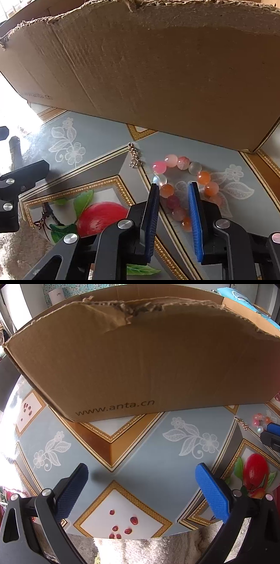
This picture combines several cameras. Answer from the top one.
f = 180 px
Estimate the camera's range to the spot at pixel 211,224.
0.074 metres

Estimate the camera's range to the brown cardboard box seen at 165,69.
0.089 metres

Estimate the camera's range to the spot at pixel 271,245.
0.050 metres

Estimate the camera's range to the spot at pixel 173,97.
0.107 metres

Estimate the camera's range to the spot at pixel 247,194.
0.112 metres

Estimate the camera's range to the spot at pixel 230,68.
0.071 metres

